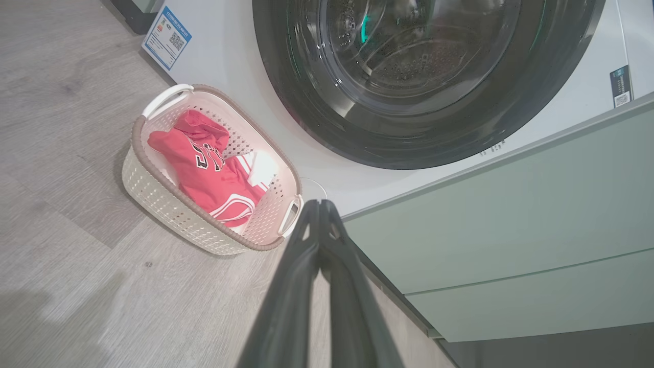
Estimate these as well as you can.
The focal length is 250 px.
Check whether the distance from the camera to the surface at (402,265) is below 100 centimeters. Yes
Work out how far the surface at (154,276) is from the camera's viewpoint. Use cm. 42.8
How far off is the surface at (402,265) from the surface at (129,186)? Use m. 0.761
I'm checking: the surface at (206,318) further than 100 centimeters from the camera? No
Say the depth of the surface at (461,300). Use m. 0.893
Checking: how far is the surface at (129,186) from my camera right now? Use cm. 40.6
